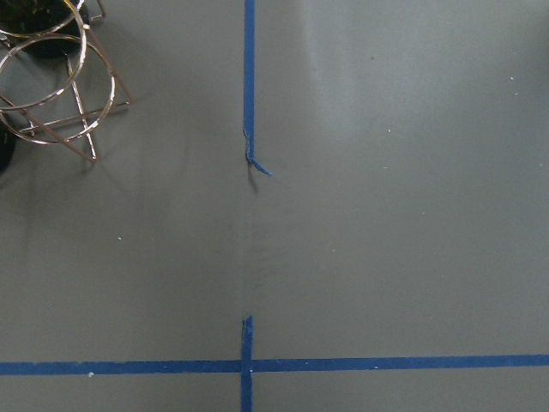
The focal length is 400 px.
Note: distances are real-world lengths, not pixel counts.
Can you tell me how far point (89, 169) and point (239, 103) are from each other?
14.5 centimetres

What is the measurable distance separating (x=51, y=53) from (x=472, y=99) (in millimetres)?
398

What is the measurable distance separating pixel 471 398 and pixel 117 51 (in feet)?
1.459

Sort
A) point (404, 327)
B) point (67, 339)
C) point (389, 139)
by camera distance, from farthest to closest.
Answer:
point (389, 139)
point (404, 327)
point (67, 339)

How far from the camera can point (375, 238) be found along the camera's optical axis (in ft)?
1.189

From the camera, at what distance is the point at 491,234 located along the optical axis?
0.374 meters

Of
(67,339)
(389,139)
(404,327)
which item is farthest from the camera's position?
(389,139)

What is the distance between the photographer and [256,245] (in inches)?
13.79

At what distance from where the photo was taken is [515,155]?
39.1 centimetres

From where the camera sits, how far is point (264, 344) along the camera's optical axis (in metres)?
0.337

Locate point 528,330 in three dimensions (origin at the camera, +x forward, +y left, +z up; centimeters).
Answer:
(36.2, -23.1, -11.2)

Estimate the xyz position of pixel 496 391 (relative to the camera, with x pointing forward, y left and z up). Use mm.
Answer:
(349, -195, -161)

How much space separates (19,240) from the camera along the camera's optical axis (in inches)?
13.00

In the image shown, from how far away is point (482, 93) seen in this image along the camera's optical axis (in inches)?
15.71

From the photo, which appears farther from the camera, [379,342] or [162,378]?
[379,342]

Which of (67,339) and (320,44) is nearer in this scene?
(67,339)

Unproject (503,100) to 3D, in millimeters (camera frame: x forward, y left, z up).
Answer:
(400, -230, 108)

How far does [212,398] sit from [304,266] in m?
0.132

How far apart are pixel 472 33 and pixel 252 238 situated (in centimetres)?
31.1

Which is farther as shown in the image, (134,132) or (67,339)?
(134,132)

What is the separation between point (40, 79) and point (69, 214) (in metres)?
0.126

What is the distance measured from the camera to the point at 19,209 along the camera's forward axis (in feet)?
1.097

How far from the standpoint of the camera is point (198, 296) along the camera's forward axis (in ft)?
1.108
